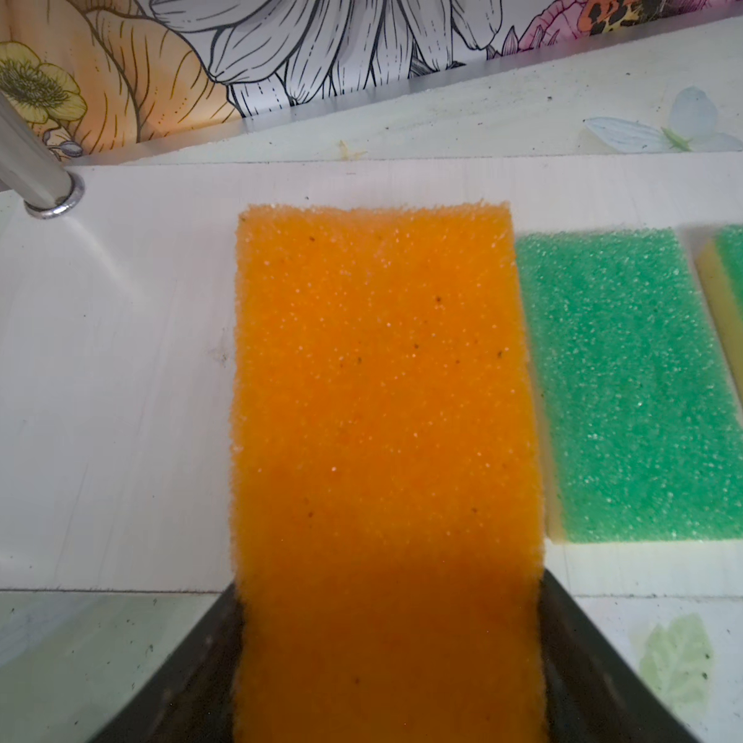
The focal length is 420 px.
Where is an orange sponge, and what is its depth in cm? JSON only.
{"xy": [387, 478], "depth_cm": 8.8}
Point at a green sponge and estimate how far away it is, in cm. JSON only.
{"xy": [652, 447], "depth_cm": 14.3}
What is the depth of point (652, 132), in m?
0.322
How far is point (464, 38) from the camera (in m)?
0.369
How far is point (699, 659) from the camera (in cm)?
18.9
